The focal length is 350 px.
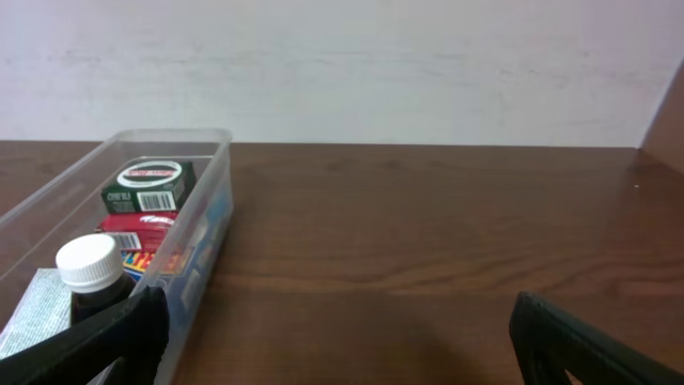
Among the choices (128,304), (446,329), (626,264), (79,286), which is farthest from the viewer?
(626,264)

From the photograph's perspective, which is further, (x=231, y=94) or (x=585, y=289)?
(x=231, y=94)

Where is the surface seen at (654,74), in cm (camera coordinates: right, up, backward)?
(51.0, 18.9, -55.6)

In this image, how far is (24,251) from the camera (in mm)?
258

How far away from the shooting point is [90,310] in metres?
0.196

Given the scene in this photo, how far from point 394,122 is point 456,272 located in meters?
0.314

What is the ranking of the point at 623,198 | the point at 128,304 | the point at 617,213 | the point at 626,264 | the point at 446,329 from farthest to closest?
the point at 623,198 > the point at 617,213 > the point at 626,264 > the point at 446,329 > the point at 128,304

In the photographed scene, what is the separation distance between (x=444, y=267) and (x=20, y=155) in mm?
673

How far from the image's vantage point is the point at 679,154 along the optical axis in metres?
0.553

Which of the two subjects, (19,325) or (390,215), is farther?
(390,215)

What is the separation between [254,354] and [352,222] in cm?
19.3

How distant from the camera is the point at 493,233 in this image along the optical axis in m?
0.408

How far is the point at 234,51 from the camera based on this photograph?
1.743ft

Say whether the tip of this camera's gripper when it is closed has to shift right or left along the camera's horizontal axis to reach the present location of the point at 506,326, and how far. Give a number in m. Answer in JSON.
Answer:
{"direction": "right", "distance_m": 0.144}

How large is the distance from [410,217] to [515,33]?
0.336m

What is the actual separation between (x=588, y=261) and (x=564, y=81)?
1.094 feet

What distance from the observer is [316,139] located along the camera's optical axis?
24.11 inches

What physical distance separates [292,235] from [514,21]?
0.451 metres

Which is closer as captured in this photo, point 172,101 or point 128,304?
point 128,304

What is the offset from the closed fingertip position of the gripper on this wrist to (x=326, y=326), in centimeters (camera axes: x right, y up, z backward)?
(-1.0, -8.0, -19.9)

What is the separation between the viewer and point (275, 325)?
0.294m

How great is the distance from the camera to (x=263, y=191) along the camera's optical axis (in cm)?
47.9

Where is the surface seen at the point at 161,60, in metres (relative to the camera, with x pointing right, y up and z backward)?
(-0.276, 0.204, -0.538)

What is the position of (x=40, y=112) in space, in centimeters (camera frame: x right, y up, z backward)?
(-51.0, 13.4, -58.6)

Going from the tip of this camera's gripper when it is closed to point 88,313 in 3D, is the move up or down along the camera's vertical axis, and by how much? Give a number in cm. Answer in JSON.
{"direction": "down", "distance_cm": 3.6}

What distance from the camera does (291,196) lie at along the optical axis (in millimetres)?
469

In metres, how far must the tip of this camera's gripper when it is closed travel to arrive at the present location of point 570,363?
0.054
